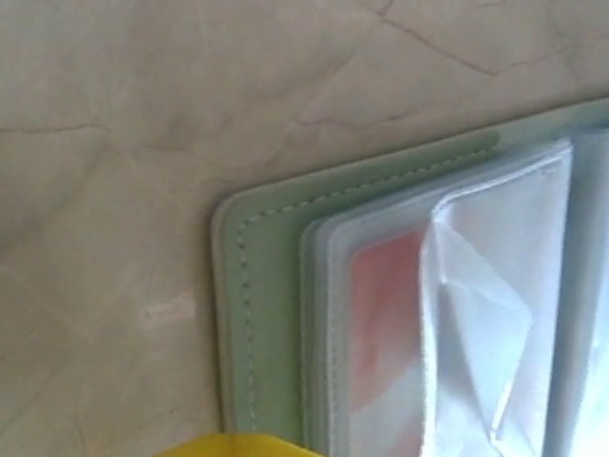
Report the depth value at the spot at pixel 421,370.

Roughly 0.122 metres from the viewpoint.

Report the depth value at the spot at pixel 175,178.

Roughly 0.090 metres from the viewpoint.

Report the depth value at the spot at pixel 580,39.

Roughly 0.140 metres from the viewpoint.

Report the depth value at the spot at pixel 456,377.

Roughly 0.129 metres from the viewpoint.

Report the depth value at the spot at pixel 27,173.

Roughly 0.077 metres from the viewpoint.

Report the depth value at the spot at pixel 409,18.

Roughly 0.109 metres from the viewpoint.

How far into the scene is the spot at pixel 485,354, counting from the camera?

I'd say 0.133 metres.

